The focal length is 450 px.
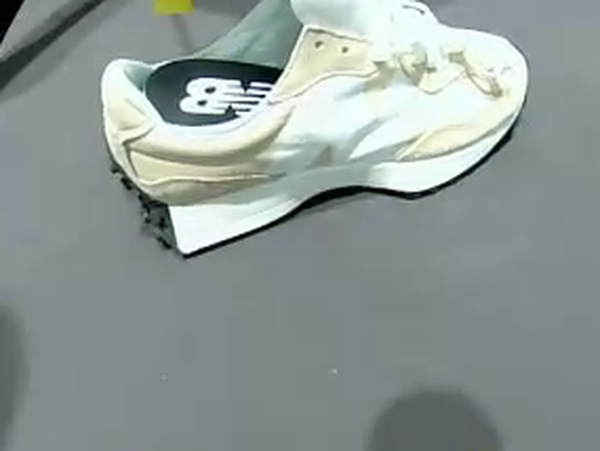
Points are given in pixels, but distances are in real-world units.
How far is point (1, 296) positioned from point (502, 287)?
0.359 metres

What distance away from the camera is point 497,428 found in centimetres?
20.2

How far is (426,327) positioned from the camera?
0.239 metres

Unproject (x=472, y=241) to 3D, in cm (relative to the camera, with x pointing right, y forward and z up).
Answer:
(10.8, 26.6, -0.7)

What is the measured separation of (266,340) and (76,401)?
12.8cm

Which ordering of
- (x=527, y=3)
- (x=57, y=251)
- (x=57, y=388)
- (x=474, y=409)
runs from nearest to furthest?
(x=474, y=409), (x=57, y=388), (x=57, y=251), (x=527, y=3)

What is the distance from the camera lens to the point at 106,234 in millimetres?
305

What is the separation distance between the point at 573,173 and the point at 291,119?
216mm

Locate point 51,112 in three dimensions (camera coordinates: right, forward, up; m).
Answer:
(-0.256, 0.408, 0.129)

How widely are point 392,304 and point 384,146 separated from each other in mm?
92

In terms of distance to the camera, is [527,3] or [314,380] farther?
[527,3]

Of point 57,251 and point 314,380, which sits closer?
point 314,380

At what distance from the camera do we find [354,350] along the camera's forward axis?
23.7 centimetres

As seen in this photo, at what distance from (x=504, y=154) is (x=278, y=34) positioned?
0.178 metres

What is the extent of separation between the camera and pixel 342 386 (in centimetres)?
22.7

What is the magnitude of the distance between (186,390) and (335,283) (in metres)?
0.108

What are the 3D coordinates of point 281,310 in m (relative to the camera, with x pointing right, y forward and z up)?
(-0.011, 0.255, -0.049)

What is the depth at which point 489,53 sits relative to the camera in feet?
0.888

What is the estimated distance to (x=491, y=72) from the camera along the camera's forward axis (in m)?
0.262

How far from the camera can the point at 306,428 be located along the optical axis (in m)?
0.216

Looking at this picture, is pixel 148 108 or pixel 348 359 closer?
pixel 148 108

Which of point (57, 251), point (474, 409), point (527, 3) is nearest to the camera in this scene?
point (474, 409)

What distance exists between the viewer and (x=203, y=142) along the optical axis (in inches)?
8.75
